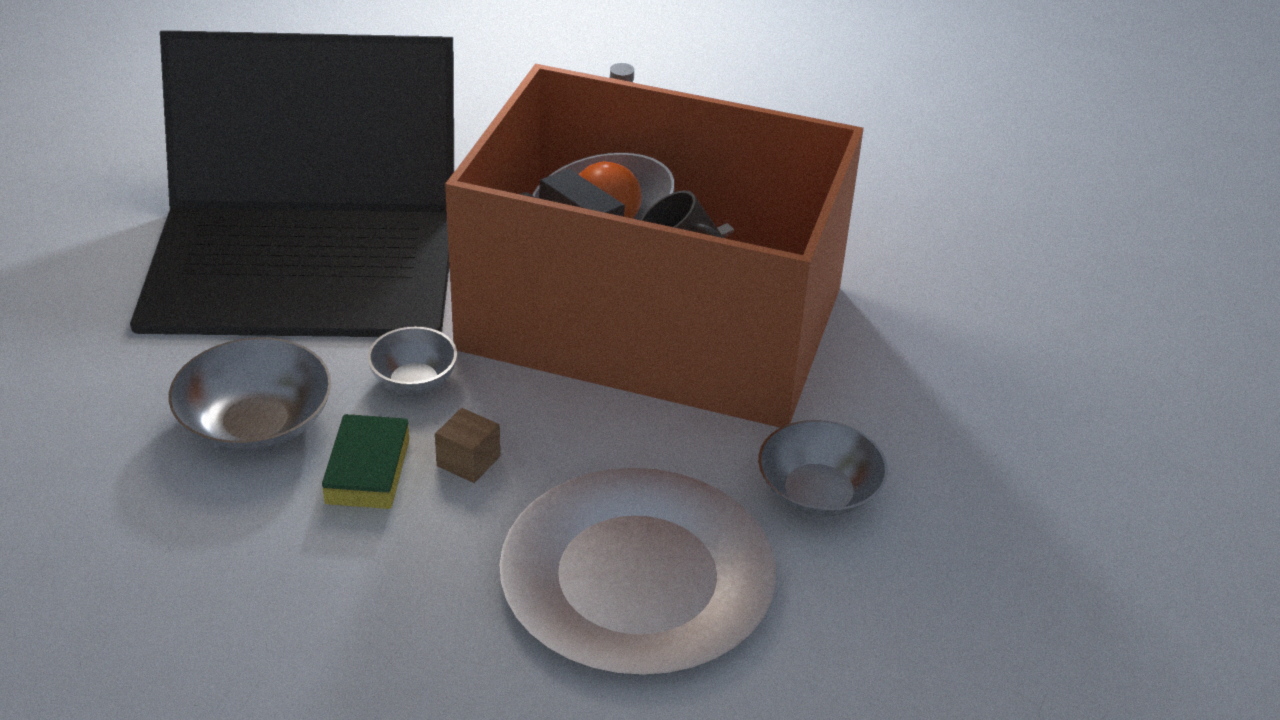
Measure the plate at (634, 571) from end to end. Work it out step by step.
Physical span ≈ 25.9 cm
Endpoints: (500, 571), (775, 571)
Span in pixels = 775 - 500 = 275 px
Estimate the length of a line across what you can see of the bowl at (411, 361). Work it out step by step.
Physical span ≈ 9.3 cm
Endpoints: (368, 361), (455, 361)
Span in pixels = 455 - 368 = 87 px
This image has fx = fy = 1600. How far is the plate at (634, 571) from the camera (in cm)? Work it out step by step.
Distance = focal length · physical span / span in pixels = 1600 · 25.9 / 275 = 150.7 cm
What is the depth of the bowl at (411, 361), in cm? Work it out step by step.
Distance = focal length · physical span / span in pixels = 1600 · 9.3 / 87 = 171.0 cm
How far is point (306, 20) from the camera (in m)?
2.322
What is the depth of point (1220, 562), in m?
1.568
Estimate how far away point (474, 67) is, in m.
2.238
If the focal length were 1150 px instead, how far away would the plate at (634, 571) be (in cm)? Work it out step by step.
Distance = focal length · physical span / span in pixels = 1150 · 25.9 / 275 = 108.3 cm
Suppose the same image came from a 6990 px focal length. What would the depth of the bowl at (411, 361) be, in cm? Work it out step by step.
Distance = focal length · physical span / span in pixels = 6990 · 9.3 / 87 = 747.2 cm
